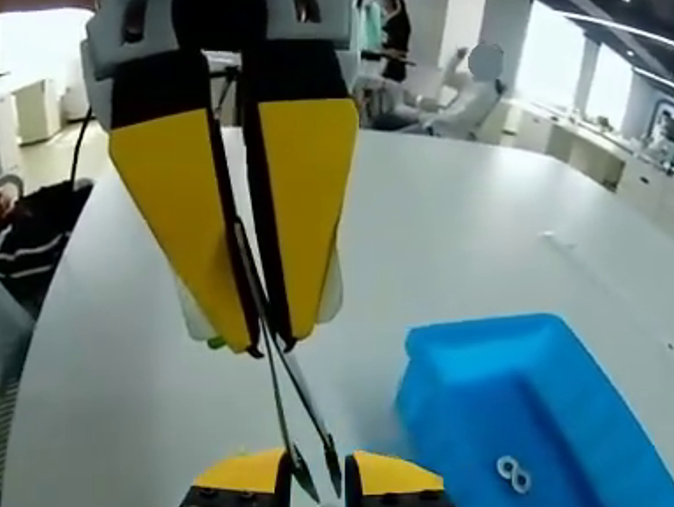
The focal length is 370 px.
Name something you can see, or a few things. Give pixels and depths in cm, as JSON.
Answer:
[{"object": "white desk", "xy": [143, 418], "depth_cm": 17.1}]

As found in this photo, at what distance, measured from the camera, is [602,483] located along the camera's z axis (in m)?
0.15

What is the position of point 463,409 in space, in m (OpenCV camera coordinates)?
(0.080, 0.095, 0.207)

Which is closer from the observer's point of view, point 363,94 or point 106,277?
point 106,277

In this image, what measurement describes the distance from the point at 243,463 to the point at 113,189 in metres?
0.44

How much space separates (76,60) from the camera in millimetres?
2921

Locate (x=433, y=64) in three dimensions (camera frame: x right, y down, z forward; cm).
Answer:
(111.2, -217.5, 377.7)

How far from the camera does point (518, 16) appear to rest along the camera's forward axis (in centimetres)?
328.2

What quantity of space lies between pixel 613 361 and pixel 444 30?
4454mm

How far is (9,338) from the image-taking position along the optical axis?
18.3cm

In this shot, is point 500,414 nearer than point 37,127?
Yes

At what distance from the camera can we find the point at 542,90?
398.8 cm

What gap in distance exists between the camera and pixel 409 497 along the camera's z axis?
0.07 m

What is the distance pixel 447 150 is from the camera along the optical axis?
29.92 inches

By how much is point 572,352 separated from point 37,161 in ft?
11.78

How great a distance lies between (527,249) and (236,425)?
0.39 metres

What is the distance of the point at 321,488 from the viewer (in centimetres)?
15.7

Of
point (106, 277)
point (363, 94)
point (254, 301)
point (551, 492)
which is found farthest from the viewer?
point (363, 94)
